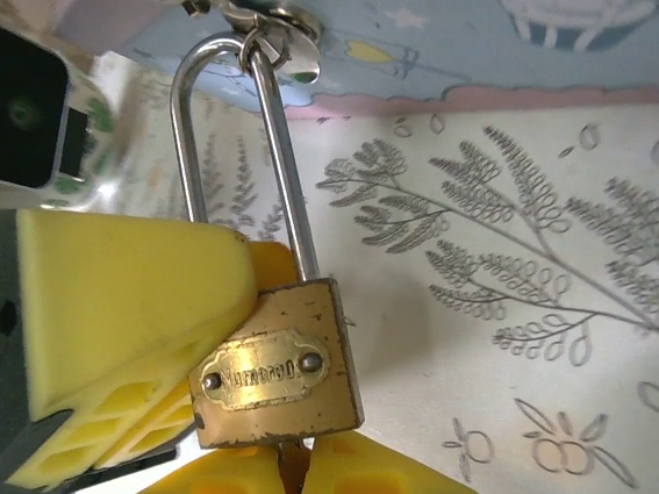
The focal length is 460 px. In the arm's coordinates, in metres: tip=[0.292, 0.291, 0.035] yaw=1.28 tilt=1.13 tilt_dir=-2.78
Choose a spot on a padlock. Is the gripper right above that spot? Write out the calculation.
Padlock: pixel (278, 382)
Spot straight below the gripper: (296, 451)
Offset right in the picture: about 0.016 m (as if seen from straight overhead; perspective puts the point's pixel left of the landing spot)
Offset up in the picture: about 0.011 m
Picture right, in the arm's axes = (cos(yaw), sin(yaw)) = (cos(1.28), sin(1.28)) = (0.287, 0.958)
Picture up, in the arm's axes = (-sin(yaw), cos(yaw)) = (-0.958, 0.287)
Move = offset right * picture right + offset up * picture up = 0.016 * (0.287, 0.958) + 0.011 * (-0.958, 0.287) = (-0.006, 0.018) m
Target = tip + move = (0.292, 0.291) + (-0.006, 0.018) = (0.286, 0.309) m
Distance to move = sqrt((-0.006)^2 + 0.018^2) = 0.019 m
Lined up (within 0.02 m)? 0.019 < 0.02, so yes
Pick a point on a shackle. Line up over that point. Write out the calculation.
Shackle: pixel (223, 43)
Spot straight below the gripper: (296, 451)
Offset right in the picture: about 0.018 m (as if seen from straight overhead; perspective puts the point's pixel left of the landing spot)
Offset up in the picture: about 0.075 m
Picture right, in the arm's axes = (cos(yaw), sin(yaw)) = (cos(1.28), sin(1.28)) = (0.287, 0.958)
Picture up, in the arm's axes = (-sin(yaw), cos(yaw)) = (-0.958, 0.287)
Move = offset right * picture right + offset up * picture up = 0.018 * (0.287, 0.958) + 0.075 * (-0.958, 0.287) = (-0.067, 0.039) m
Target = tip + move = (0.292, 0.291) + (-0.067, 0.039) = (0.225, 0.330) m
Distance to move = sqrt((-0.067)^2 + 0.039^2) = 0.078 m
Lined up to begin with (within 0.02 m)? 0.078 >= 0.02, so no
